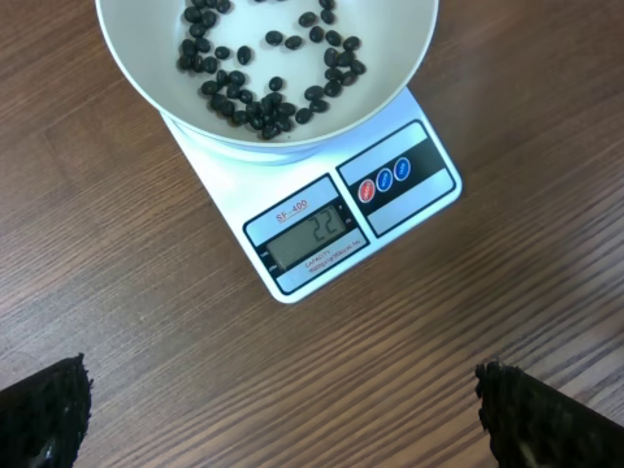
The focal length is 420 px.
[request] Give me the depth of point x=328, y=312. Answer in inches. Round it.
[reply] about 12 in
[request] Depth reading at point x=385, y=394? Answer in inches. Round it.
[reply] about 12 in
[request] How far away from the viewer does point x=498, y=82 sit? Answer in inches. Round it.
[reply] about 13 in
